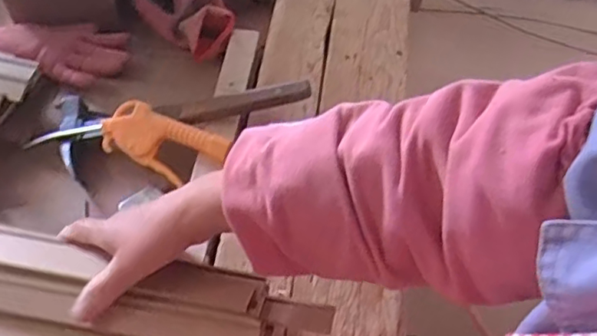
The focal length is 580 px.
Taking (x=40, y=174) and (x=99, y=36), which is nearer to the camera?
(x=40, y=174)

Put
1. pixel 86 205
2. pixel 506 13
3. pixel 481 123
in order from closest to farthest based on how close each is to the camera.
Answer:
pixel 481 123 → pixel 86 205 → pixel 506 13

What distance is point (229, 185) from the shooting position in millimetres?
398

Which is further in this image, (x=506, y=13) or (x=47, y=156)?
(x=506, y=13)

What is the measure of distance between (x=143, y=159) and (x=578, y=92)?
1.358 feet

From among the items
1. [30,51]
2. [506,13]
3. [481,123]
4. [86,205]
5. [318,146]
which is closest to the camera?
[481,123]

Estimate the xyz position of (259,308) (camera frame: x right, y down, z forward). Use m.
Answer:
(-0.030, 0.109, 0.451)

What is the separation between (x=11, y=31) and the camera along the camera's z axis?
66.2cm

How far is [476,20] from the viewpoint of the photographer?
5.893 feet

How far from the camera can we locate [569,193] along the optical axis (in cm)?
27.5

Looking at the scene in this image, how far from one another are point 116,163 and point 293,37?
245mm

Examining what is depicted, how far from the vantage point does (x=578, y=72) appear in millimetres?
308

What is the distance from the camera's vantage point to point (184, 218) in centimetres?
41.8

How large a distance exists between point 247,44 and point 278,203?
32.7 centimetres

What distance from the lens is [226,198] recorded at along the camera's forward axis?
393mm

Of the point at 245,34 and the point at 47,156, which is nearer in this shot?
the point at 47,156

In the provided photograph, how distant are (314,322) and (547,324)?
0.21 m

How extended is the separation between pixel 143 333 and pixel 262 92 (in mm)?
264

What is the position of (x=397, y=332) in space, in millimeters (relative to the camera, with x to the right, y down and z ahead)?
(89, 148, 524)

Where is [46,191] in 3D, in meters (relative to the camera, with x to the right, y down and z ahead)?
(-0.254, 0.024, 0.585)

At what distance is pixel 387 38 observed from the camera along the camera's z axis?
714mm

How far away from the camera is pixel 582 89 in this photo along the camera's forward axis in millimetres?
298

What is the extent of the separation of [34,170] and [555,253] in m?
0.51
